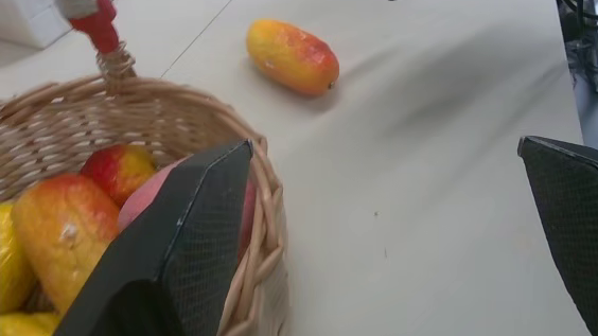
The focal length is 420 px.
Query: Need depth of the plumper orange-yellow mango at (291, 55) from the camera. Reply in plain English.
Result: Its depth is about 36.9 cm.
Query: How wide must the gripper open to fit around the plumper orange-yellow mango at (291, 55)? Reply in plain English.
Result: About 5.4 cm across.
